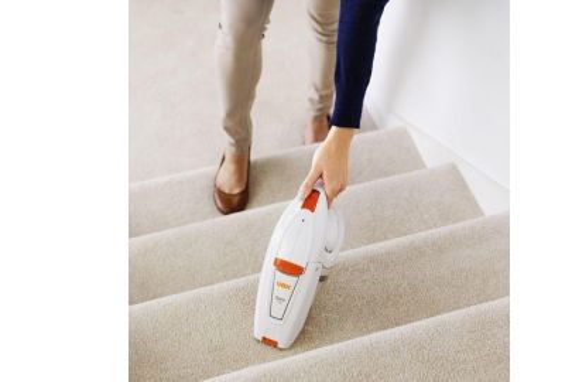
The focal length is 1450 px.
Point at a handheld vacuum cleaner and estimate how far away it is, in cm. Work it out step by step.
Pixel: (295, 266)
Edge pixels: (267, 344), (322, 181)
Size in the image = √((322 − 267)² + (344 − 181)²) = 172 px
Real size ≈ 36.0 cm
Depth = focal length × real size / size in the image = 1450 × 36.0 / 172 = 303.5 cm
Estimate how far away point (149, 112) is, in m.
4.361
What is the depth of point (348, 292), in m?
3.192
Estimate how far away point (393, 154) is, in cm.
394.8
